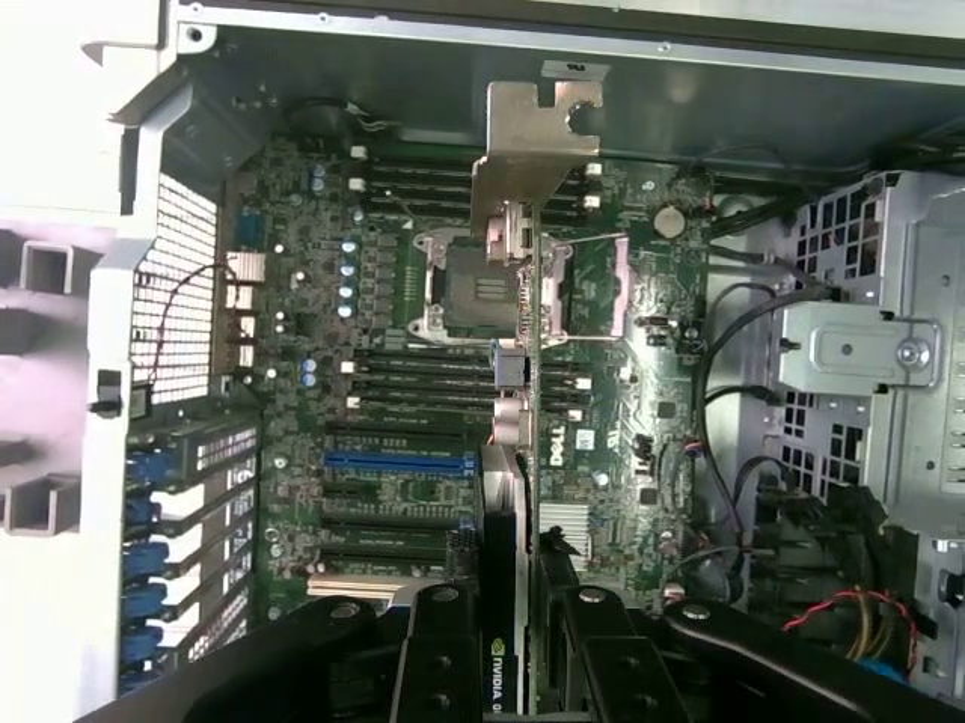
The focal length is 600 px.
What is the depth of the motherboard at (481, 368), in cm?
39.1
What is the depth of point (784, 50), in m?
0.241
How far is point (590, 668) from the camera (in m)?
0.082
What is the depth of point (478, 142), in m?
0.378
